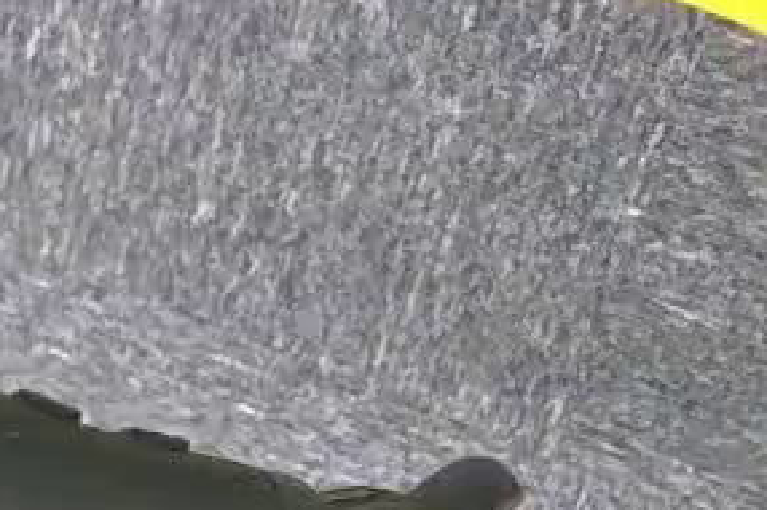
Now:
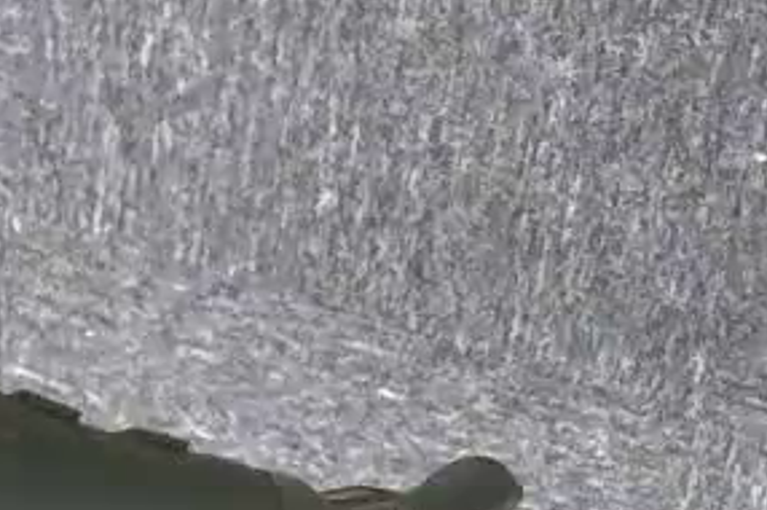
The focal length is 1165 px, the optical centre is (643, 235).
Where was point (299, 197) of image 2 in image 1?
[174, 205]
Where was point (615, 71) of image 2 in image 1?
[501, 114]
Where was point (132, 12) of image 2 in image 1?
[22, 3]
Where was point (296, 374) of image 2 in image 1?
[154, 382]
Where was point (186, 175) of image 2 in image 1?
[61, 172]
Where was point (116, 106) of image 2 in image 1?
out of view
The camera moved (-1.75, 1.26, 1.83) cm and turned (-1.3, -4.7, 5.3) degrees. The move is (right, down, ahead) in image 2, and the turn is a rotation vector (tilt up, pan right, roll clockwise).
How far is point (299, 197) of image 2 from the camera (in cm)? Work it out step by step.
In image 1: (174, 205)
Lens distortion: small
Corrected for the turn = (174, 205) rotated by (1.3, 4.7, -5.3) degrees = (280, 218)
Shift in y = 218 − 197 = 21 px
Pixels from centre = 218 − 235 = -17 px
Depth = (focal length × move down − pixels from centre × move ahead) / shift = (1165 × 1.26 − (-17) × 1.83) / 21 = (1467.9 − (-31.11)) / 21 = 1499.01 / 21 = 71.4 cm
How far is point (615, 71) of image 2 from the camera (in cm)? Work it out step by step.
In image 1: (501, 114)
Lens distortion: small
Corrected for the turn = (501, 114) rotated by (1.3, 4.7, -5.3) degrees = (585, 97)
Shift in x = 585 − 615 = -30 px
Pixels from centre = 585 − 643 = -58 px
Depth = (focal length × move right − pixels from centre × move ahead) / shift = (1165 × (-1.75) − (-58) × 1.83) / (-30) = (-2038.75 − (-106.14)) / (-30) = -1932.61 / (-30) = 64.4 cm
